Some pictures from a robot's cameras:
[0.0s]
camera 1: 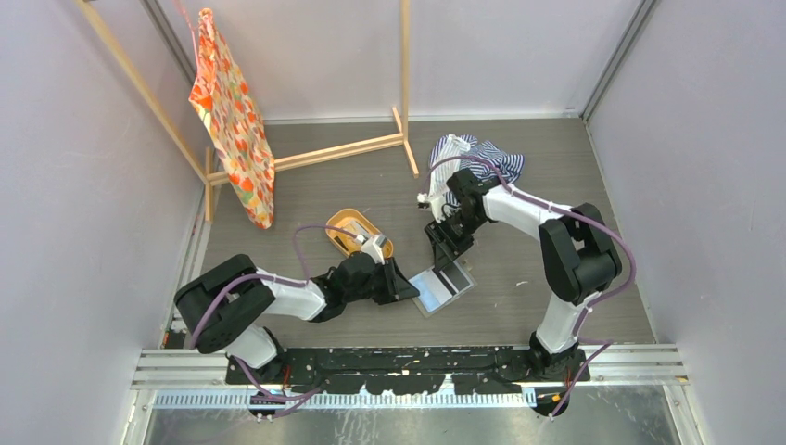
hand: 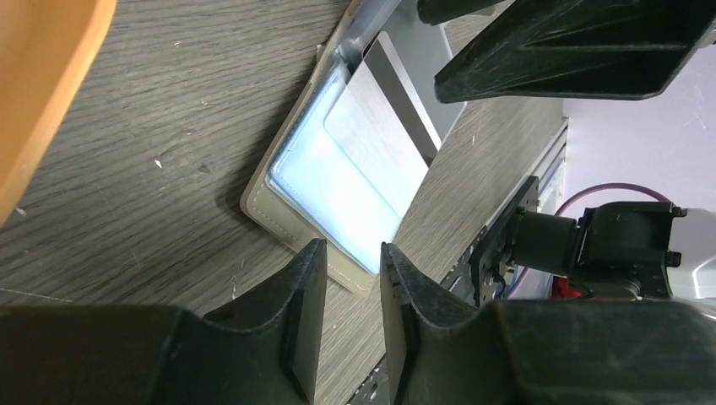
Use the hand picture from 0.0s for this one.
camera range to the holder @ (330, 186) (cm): 16.0
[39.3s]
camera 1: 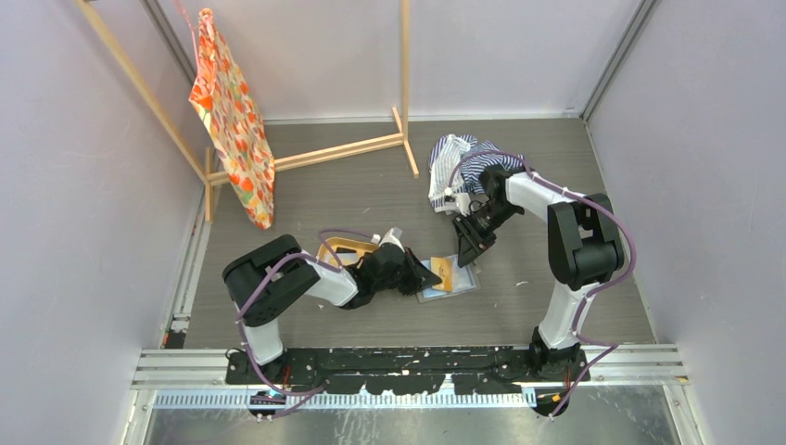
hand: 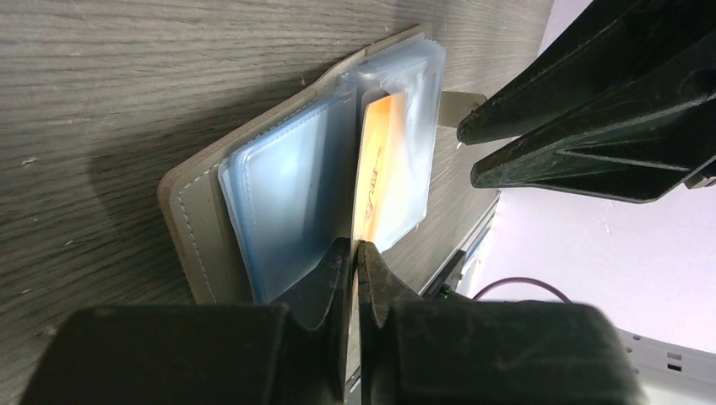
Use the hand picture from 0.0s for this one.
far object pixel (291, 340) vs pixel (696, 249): pixel (696, 249)
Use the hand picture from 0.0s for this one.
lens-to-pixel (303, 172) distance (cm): 14.8
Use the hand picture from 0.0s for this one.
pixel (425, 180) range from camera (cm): 25.0
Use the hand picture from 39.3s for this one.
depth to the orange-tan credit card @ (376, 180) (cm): 14.4
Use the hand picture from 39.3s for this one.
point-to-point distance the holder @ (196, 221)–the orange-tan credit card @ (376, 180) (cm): 7.3
